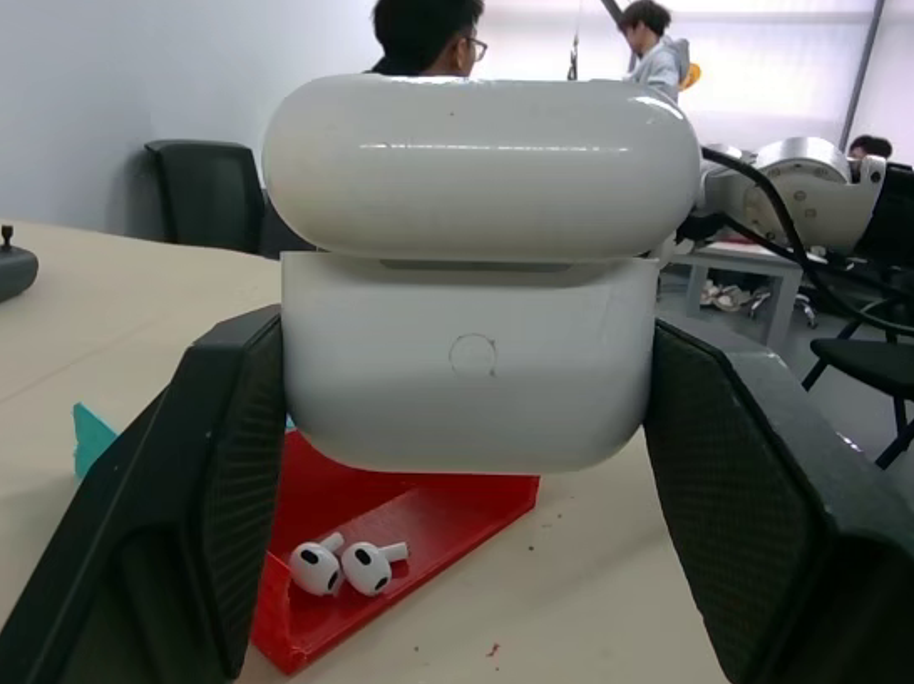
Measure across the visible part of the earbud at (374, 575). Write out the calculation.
Actual size ~ 1.5 cm
Edge pixels: (374, 547), (374, 594)
Size in pixels = 594 - 547 = 47 px
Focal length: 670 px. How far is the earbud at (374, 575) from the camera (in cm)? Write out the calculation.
Distance = focal length * actual size / size in pixels = 670 * 1.5 / 47 = 21.4 cm
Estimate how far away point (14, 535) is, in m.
0.255
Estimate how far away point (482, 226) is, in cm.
7.8
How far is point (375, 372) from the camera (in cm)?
8.6
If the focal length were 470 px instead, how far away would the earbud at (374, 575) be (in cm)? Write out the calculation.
Distance = focal length * actual size / size in pixels = 470 * 1.5 / 47 = 15.0 cm
